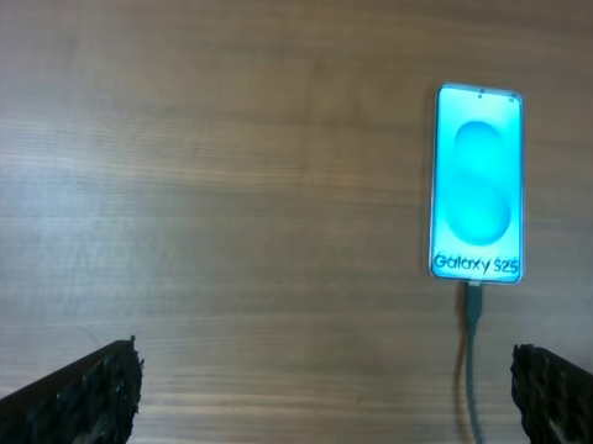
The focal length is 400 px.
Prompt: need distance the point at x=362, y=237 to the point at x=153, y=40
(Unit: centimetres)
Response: The distance is about 20.7 cm.

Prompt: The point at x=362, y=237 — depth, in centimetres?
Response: That's 28.4 cm.

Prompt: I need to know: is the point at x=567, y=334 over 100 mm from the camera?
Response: yes

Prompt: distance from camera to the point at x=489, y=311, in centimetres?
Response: The depth is 28.1 cm.

